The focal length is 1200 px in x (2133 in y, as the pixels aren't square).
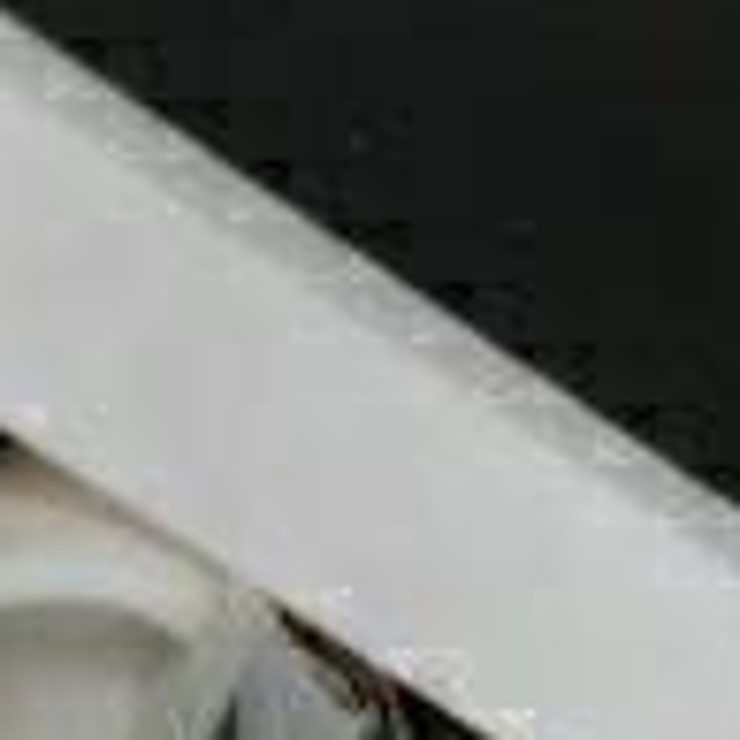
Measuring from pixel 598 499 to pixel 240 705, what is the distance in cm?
4.7

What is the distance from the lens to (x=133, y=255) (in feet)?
0.41

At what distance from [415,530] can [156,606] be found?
2.9 centimetres

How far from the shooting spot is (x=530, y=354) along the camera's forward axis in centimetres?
16.3

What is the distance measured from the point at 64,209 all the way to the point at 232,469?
0.077 feet

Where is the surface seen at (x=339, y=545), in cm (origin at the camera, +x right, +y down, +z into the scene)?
(-0.3, 1.1, 13.2)

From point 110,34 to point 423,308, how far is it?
0.145 feet

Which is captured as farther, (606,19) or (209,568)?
(606,19)

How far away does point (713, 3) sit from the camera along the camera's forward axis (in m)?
0.16

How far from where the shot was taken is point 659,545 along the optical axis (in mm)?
137

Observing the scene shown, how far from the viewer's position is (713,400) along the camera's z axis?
16.6cm

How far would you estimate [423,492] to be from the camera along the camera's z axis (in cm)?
13.3

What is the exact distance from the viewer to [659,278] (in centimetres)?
16.4

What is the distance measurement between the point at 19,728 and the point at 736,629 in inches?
3.51

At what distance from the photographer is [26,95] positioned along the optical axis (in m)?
0.12

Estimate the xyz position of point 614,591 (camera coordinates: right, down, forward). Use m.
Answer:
(0.027, 0.014, 0.137)

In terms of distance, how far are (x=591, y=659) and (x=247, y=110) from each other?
0.190ft

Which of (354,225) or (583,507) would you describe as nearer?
(583,507)

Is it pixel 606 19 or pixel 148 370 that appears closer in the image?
pixel 148 370

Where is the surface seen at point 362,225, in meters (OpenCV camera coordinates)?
(-0.001, -0.011, 0.158)

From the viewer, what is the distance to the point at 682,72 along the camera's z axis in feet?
0.53
